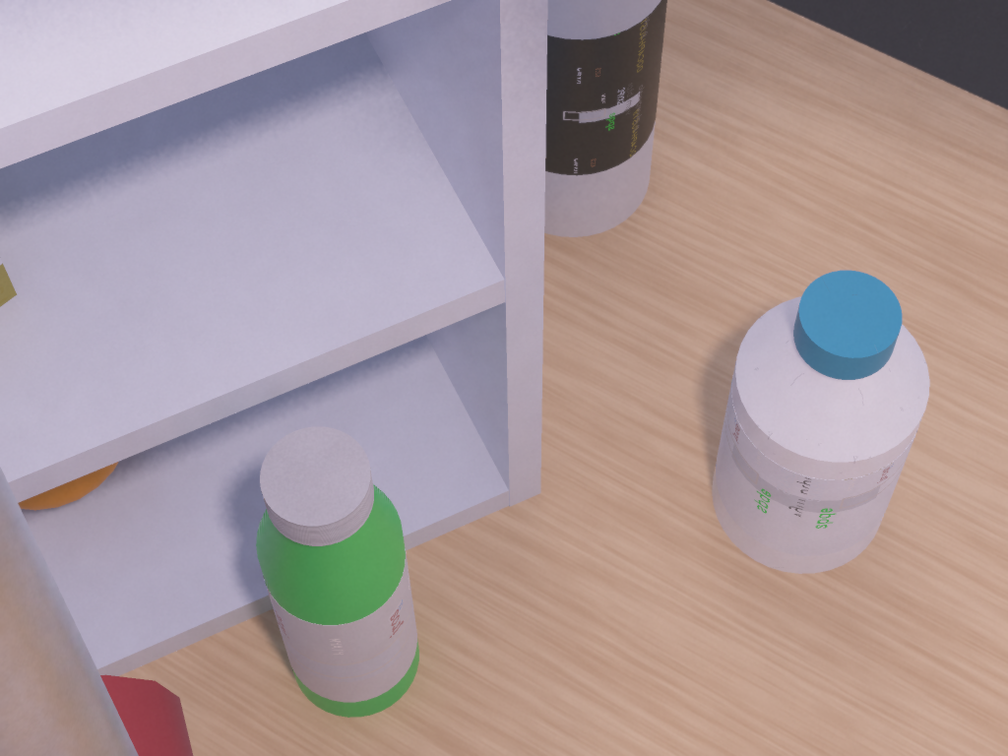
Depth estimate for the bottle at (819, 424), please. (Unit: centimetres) Roughly 55.6 centimeters.
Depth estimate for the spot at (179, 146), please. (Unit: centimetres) Roughly 54.4 centimeters.
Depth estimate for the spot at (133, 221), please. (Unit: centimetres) Roughly 53.1 centimeters.
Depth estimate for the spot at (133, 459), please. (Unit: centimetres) Roughly 64.5 centimeters.
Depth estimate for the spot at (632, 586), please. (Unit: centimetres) Roughly 63.3 centimeters.
